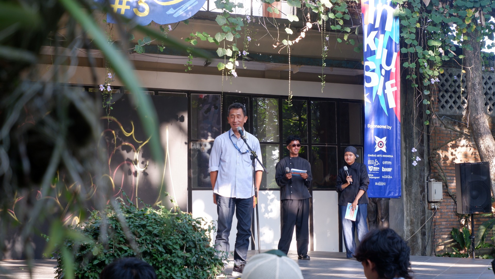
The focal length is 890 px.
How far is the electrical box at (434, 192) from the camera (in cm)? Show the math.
Edge pixels: (435, 181), (435, 201)
Real size ~ 37.9 cm
Size in pixels = 201 - 181 = 20 px
Distance from the camera = focal length * real size / size in pixels = 890 * 37.9 / 20 = 1686.5 cm
